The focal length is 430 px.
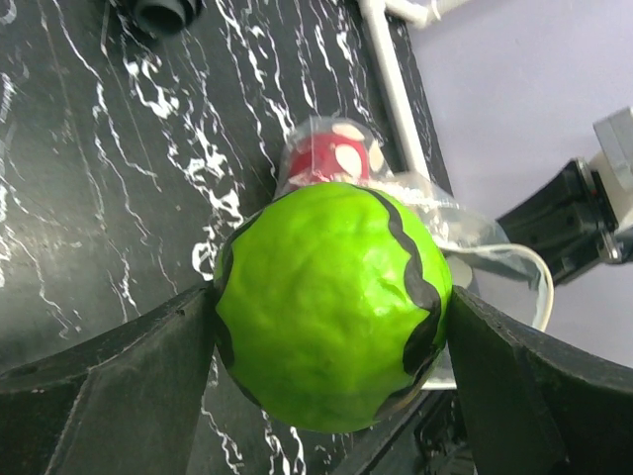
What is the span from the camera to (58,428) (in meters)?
0.07

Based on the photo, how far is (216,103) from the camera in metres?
0.35

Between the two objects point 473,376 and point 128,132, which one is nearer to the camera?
point 473,376

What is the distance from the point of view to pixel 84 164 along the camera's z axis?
25.7 cm

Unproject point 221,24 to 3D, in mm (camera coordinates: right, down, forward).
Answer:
(-81, -183, 371)

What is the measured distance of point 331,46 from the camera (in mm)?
510

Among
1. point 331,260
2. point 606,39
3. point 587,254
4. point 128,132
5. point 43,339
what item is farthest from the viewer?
point 606,39

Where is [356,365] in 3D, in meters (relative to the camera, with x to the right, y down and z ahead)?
(0.011, 0.033, 0.110)

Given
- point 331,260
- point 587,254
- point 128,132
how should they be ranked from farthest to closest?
point 587,254 > point 128,132 > point 331,260

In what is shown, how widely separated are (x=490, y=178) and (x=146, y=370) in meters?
0.74

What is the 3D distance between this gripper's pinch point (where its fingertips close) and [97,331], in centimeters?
16.1

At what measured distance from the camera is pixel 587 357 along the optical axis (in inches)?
3.25

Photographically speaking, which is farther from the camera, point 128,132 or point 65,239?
point 128,132

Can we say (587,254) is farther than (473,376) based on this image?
Yes

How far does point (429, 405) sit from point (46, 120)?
48.4 cm

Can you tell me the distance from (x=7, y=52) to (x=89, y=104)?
45 millimetres

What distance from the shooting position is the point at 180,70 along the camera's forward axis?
326mm

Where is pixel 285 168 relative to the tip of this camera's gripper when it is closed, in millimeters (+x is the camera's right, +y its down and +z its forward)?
(-31, -77, 214)

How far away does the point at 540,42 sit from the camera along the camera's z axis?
2.148 ft

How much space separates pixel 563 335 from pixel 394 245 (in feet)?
2.44

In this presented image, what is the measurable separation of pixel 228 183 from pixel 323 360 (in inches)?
9.91

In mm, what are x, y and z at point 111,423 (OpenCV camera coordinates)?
(-38, 34, 80)

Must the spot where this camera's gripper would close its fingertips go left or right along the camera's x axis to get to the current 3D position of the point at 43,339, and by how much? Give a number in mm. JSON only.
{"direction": "left", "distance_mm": 144}

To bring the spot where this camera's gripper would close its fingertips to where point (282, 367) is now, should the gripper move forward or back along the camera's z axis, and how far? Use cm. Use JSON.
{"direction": "back", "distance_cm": 3.6}

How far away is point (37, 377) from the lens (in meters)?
0.07

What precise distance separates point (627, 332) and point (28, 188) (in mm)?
798

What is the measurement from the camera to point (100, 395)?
0.08m
